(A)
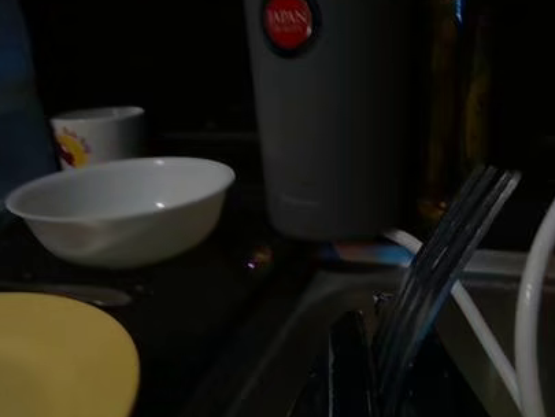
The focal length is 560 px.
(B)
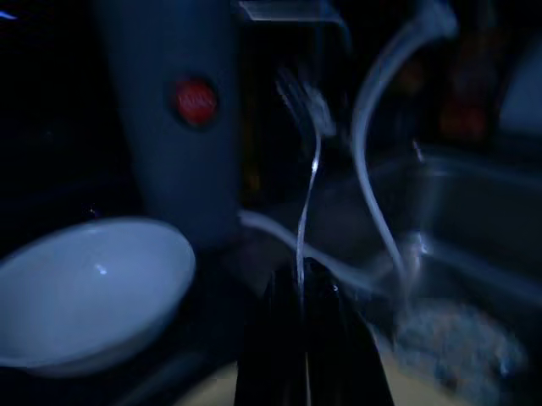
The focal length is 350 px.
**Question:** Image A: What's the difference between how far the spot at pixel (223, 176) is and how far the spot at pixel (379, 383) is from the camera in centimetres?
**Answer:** 35

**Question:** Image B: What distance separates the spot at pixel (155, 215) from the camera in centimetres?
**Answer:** 38

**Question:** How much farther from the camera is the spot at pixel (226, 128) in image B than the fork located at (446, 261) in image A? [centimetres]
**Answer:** 27

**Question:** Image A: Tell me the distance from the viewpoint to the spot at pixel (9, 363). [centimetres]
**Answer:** 28

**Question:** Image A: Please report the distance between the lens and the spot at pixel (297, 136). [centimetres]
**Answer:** 40

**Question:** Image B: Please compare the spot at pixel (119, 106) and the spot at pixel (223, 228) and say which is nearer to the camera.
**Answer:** spot at pixel (119, 106)

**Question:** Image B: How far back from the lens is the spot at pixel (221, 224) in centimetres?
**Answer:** 39

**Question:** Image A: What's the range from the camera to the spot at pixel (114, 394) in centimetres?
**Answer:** 23

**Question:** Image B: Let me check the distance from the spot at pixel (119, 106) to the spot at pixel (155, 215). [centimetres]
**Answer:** 12

